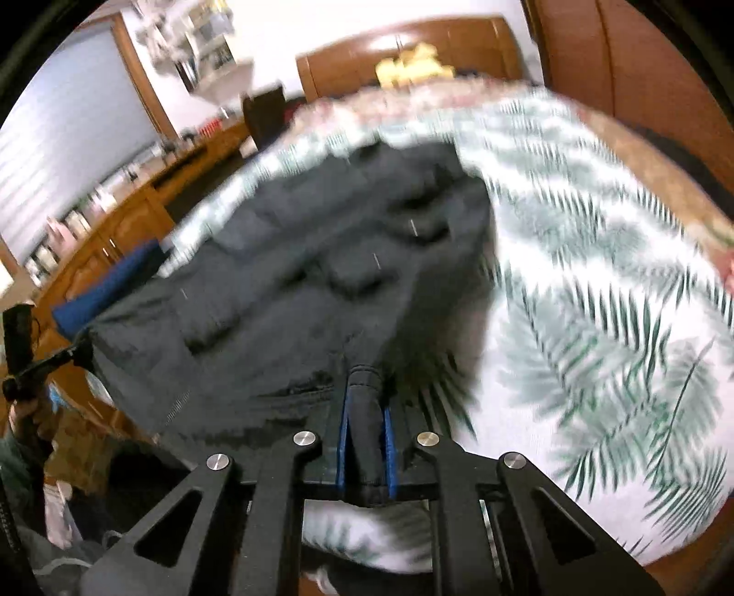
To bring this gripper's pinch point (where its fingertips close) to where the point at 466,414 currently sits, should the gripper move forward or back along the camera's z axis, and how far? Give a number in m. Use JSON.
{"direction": "forward", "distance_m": 0.040}

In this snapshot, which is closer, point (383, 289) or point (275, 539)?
point (275, 539)

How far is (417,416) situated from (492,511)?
4.3 centimetres

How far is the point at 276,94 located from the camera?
1416 millimetres

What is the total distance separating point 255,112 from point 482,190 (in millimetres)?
1630

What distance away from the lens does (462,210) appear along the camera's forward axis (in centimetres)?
28.6

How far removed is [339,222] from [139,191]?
1.222 meters

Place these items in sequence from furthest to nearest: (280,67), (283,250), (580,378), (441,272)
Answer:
(280,67) → (283,250) → (441,272) → (580,378)

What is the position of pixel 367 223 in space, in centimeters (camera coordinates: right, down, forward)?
(0.4, -9.4, 31.1)

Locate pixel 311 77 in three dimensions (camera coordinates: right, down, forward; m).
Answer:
(-0.377, -1.652, 1.554)

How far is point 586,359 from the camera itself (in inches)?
6.22

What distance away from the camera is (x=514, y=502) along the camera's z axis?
5.2 centimetres

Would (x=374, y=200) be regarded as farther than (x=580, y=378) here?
Yes

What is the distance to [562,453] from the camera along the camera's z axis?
12.7cm

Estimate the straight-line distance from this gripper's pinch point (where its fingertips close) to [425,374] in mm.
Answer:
83

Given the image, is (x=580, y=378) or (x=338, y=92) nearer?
(x=580, y=378)

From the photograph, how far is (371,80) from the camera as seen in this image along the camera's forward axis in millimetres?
1458

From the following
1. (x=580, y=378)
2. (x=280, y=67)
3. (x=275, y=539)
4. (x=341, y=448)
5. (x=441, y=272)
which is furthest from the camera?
(x=280, y=67)

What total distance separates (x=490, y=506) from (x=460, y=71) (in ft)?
6.274

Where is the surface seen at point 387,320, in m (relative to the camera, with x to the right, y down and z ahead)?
(0.017, 0.009, 0.206)

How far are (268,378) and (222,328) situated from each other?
9.8 cm

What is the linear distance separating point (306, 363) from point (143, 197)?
1.325 m

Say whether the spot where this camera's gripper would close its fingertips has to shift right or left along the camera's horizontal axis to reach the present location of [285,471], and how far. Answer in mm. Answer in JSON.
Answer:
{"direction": "left", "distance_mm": 22}

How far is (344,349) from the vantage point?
20.4 centimetres

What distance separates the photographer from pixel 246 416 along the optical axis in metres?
0.187

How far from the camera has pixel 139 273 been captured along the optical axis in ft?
1.620

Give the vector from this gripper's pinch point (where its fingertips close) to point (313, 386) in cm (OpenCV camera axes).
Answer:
(-3.6, 1.7, 6.2)
